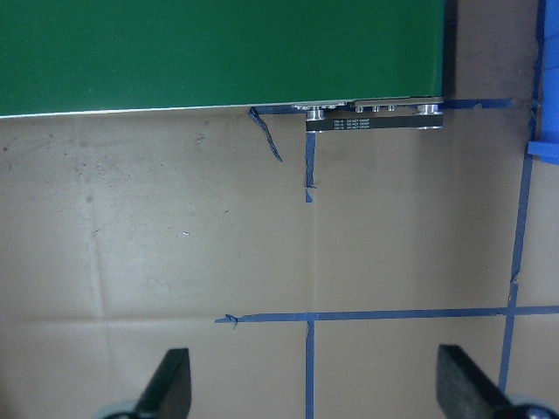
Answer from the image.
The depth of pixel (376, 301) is 47.8 cm.
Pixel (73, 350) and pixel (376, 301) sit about 36.8 cm from each other.
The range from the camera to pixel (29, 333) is 48.5 cm.
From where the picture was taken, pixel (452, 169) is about 44.6 cm away.
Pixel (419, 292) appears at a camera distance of 47.6 cm.
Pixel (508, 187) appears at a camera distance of 45.0 cm.
